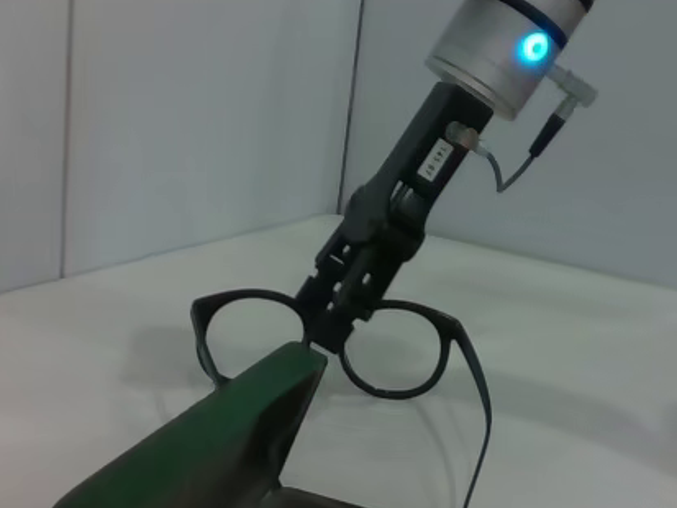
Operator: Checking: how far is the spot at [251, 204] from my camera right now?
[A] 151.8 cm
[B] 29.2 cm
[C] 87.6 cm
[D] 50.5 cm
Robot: [C] 87.6 cm
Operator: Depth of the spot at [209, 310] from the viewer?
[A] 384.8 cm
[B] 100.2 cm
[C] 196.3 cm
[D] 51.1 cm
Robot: [D] 51.1 cm
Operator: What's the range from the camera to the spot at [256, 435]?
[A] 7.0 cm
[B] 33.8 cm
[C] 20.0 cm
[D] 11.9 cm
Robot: [B] 33.8 cm
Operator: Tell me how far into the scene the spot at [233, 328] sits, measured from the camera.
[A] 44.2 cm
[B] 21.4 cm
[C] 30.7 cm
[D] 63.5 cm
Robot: [D] 63.5 cm
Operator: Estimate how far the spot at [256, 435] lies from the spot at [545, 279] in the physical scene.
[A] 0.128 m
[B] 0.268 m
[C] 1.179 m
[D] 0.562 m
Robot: [D] 0.562 m
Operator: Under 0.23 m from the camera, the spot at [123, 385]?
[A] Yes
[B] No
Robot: [B] No
